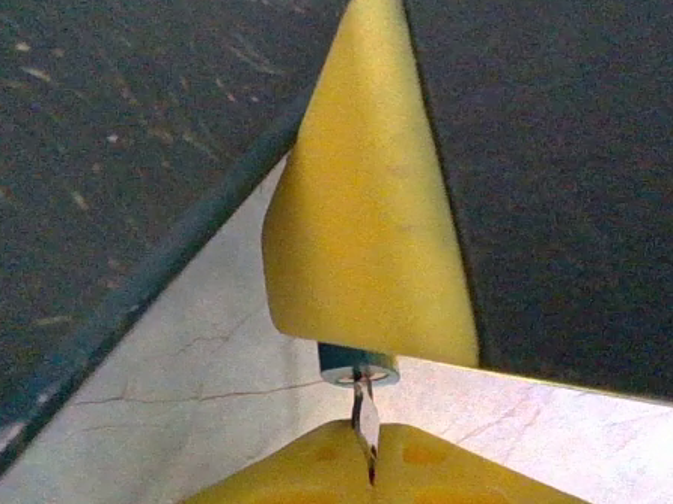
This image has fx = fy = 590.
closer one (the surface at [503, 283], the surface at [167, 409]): the surface at [503, 283]
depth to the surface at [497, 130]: 1.6 inches
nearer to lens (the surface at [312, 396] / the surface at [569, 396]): the surface at [312, 396]
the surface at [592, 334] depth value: 1.4 inches
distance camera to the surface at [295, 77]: 2.7 inches
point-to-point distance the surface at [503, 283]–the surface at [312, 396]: 3.9 inches
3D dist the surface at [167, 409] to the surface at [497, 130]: 3.8 inches
